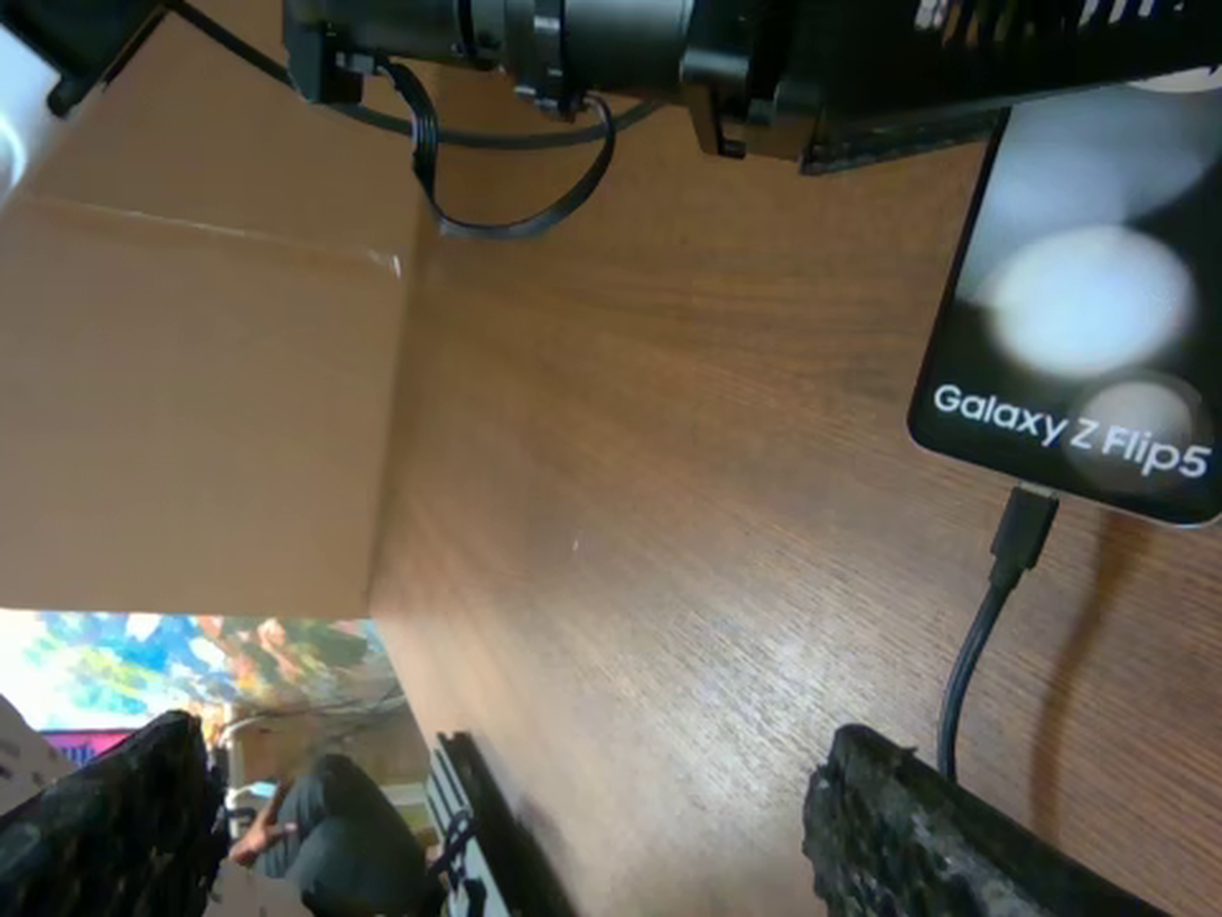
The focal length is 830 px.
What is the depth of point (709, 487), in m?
0.354
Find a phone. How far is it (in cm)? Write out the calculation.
Position in the image: (1154, 230)
Opposite edges: (1073, 492), (1199, 92)
Span in the image = √((1199 − 1073)² + (492 − 92)²) = 419 px
Real span ≈ 9.4 cm
Distance from the camera = focal length × real span ÷ span in the image = 830 × 9.4 ÷ 419 = 18.6 cm
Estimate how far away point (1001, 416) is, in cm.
22.1
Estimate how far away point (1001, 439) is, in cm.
22.0
